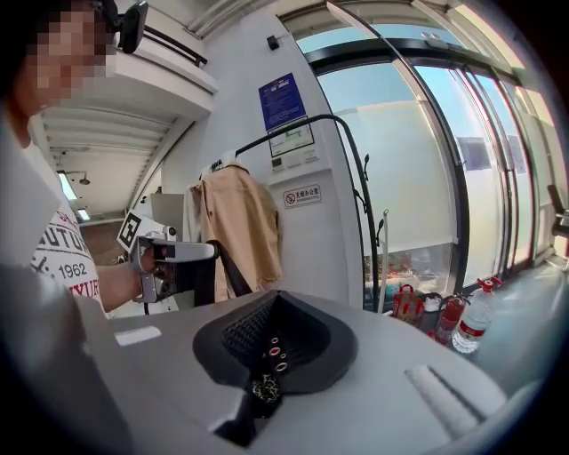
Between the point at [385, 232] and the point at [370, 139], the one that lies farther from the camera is the point at [370, 139].
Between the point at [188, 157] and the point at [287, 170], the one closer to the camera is the point at [287, 170].
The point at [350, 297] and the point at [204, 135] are 1991 mm apart.
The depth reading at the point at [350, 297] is 773 mm.
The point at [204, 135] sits 1168 mm from the camera.
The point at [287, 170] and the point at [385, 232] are 742 mm apart.
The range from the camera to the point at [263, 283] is 832 mm.
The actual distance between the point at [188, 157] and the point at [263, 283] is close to 1622 mm.
